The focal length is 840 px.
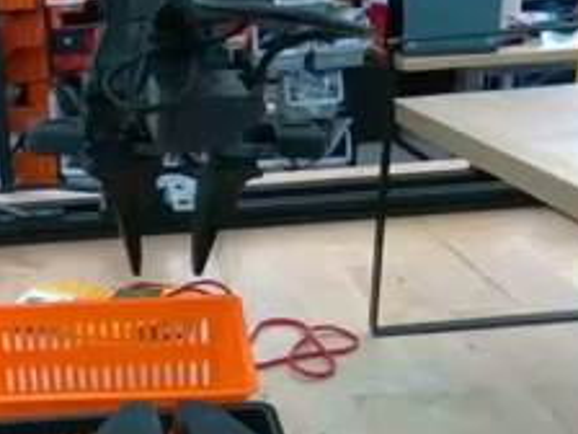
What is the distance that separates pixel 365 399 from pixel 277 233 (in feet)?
1.002

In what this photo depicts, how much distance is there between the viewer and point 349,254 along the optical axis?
71.4cm

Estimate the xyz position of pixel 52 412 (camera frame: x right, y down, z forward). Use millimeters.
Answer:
(-102, 85, 350)

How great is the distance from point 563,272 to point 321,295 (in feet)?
0.587

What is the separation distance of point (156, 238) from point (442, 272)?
24.6 cm

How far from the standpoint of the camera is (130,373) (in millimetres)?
451

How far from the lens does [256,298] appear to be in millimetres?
620

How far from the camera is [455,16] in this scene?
235.2 cm

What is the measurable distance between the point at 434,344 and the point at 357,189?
315 millimetres

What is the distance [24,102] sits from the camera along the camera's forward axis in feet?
8.981

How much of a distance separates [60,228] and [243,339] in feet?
1.283

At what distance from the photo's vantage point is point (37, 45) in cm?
265.3

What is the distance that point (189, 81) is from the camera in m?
0.475

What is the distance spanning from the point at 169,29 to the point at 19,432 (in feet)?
0.809

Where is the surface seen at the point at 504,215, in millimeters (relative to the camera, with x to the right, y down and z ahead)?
(183, 2, 812)

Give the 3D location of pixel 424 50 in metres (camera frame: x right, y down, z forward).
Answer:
(0.330, -0.426, 2.376)

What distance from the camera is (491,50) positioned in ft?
7.835

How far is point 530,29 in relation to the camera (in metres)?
2.412
